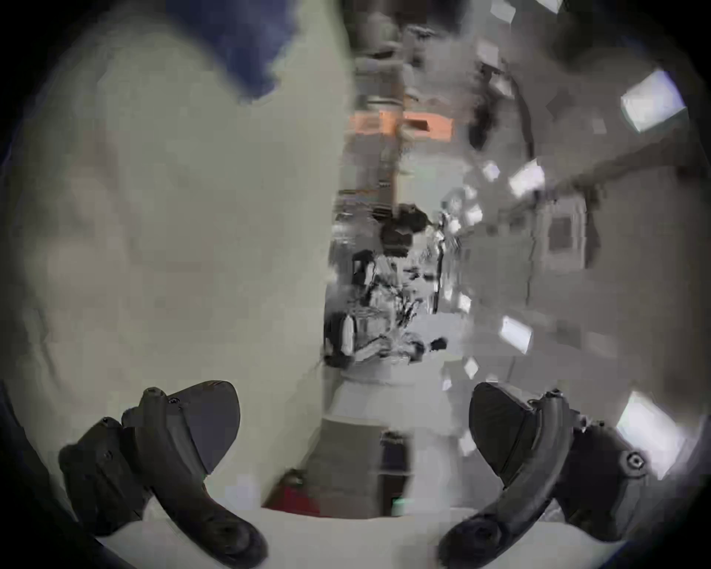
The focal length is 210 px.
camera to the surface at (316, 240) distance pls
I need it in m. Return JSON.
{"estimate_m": 0.840}

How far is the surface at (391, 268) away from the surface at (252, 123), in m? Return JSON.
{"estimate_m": 3.796}

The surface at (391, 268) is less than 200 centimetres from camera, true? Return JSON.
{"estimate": false}

